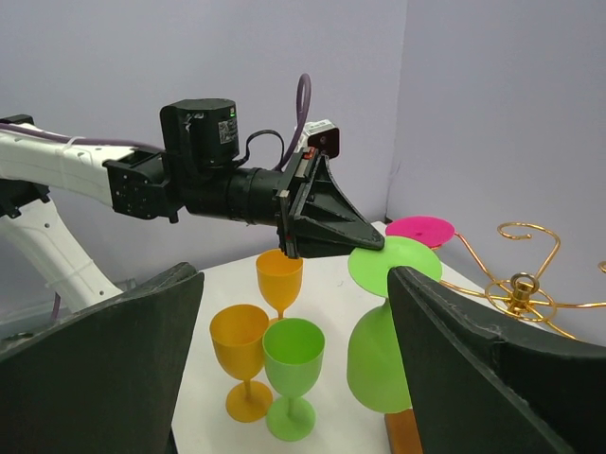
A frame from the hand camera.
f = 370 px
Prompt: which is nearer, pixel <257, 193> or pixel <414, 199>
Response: pixel <257, 193>

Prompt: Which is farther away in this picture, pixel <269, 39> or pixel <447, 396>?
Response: pixel <269, 39>

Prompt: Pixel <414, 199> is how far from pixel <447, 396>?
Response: roughly 1.009m

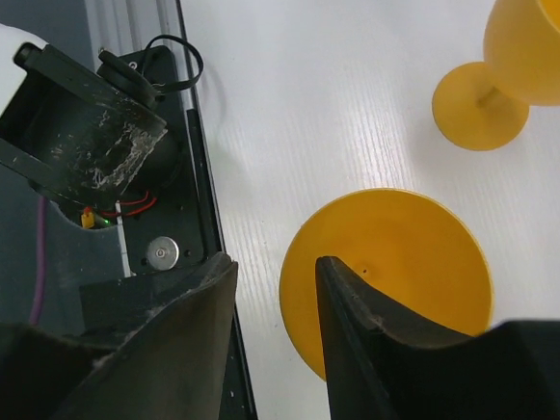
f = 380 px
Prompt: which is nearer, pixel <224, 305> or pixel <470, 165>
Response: pixel <224, 305>

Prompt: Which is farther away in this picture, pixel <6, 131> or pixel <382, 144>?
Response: pixel <382, 144>

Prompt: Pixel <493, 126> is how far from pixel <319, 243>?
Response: roughly 0.221m

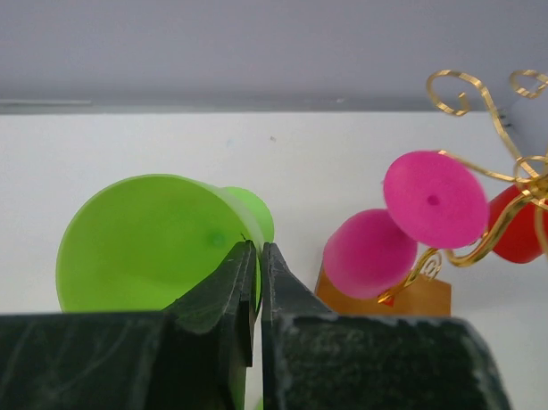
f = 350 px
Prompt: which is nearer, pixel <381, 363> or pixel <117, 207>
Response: pixel <381, 363>

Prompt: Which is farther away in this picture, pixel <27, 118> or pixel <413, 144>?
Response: pixel <413, 144>

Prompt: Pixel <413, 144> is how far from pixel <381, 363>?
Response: roughly 0.788m

